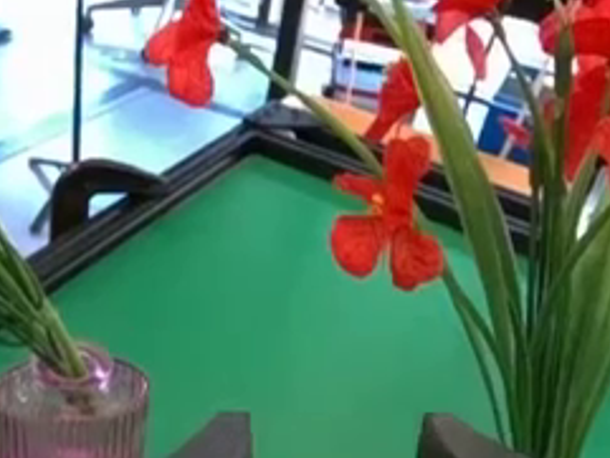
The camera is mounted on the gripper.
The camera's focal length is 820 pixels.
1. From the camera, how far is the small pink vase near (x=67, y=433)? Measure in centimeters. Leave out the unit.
32.6
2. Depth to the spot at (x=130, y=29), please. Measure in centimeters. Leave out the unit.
365.7
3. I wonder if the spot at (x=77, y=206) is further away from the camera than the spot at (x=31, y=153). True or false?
False
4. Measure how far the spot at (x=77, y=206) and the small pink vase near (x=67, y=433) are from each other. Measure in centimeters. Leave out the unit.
29.0
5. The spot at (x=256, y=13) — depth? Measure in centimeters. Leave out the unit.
344.2
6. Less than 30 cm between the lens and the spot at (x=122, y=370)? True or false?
False
